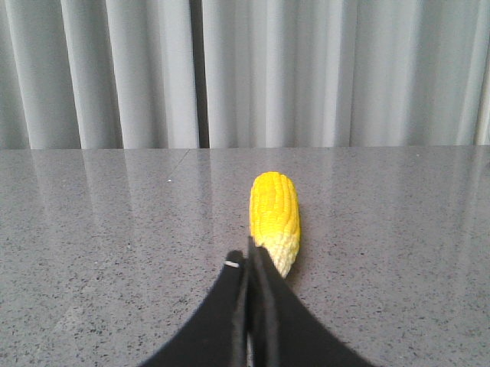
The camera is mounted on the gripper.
Query: What lateral correction lines the TCP up with the corn?
[a] right: 2.4 cm [b] left: 2.4 cm
Result: a
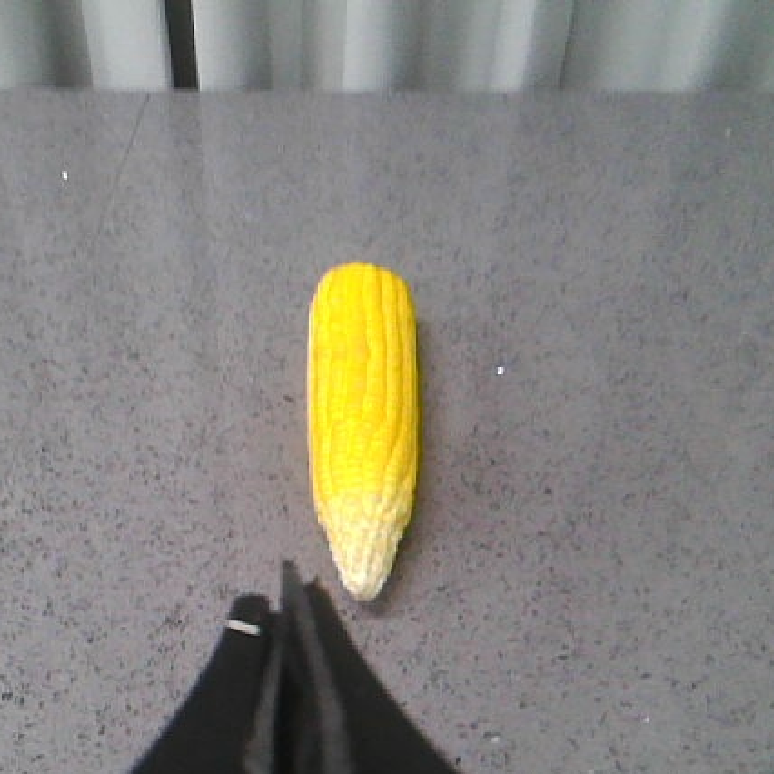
Query: What lateral correction lines the TCP up with the corn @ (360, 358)?
[a] left: 3.4 cm [b] right: 3.4 cm
Result: b
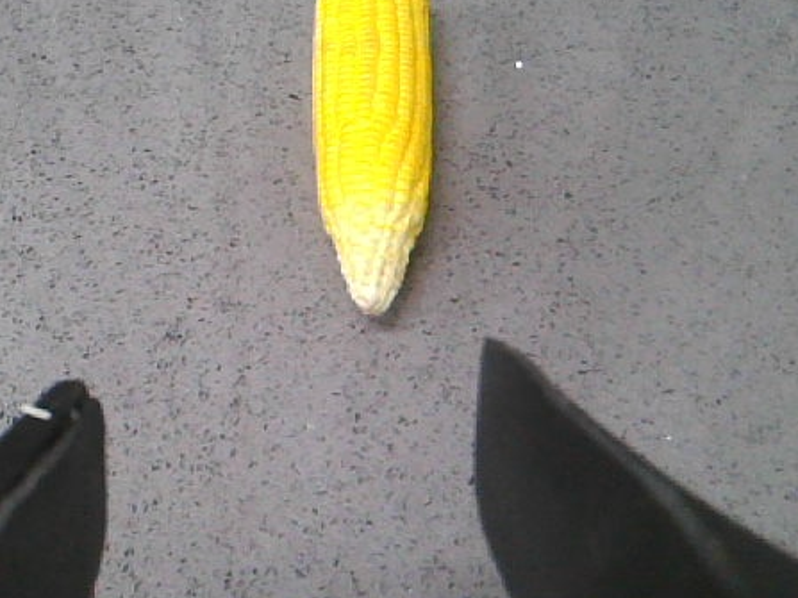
Query: What lateral correction lines the TCP up with the corn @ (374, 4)?
[a] left: 3.5 cm [b] right: 3.5 cm
Result: b
